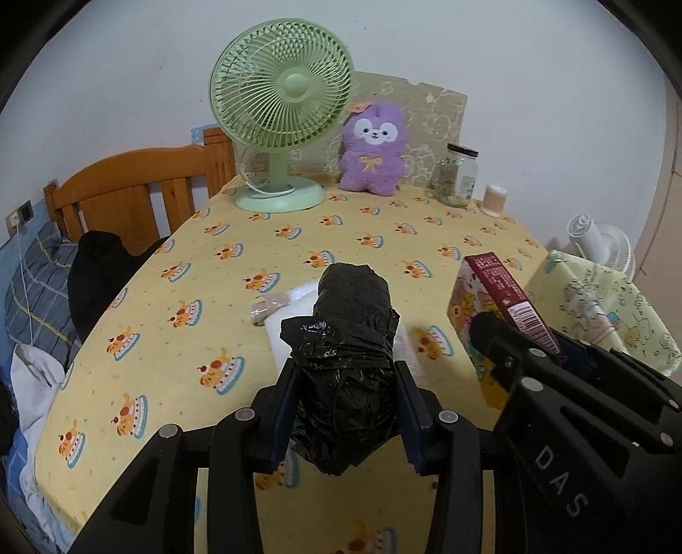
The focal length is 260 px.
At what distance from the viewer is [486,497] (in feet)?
0.386

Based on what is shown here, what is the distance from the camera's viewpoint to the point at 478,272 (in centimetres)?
12.1

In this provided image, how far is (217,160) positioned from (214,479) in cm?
67.5

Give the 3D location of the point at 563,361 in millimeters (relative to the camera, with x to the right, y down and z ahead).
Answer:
(101, 29, 87)

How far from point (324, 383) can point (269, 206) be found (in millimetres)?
383

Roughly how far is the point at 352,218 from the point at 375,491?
0.375 m

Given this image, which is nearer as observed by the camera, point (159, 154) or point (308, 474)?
point (308, 474)

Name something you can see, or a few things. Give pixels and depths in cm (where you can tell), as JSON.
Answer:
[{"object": "carton", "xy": [499, 290], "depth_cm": 11.0}, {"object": "wooden headboard", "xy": [128, 192]}, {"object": "yellow tablecloth", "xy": [205, 298], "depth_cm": 24.1}, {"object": "crumpled black plastic bag roll", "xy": [348, 341], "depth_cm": 10.6}]

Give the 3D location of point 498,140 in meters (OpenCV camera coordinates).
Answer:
(0.405, -0.414, 0.510)

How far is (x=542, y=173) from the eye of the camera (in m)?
0.544

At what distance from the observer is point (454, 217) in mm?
477

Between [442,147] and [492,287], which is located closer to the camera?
[492,287]

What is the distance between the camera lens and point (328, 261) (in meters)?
0.309

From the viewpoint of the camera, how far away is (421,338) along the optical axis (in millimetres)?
228

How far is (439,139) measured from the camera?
1.739ft

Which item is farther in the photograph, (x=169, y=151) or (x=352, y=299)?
(x=169, y=151)

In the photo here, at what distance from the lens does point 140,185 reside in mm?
546

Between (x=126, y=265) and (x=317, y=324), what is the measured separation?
787 mm
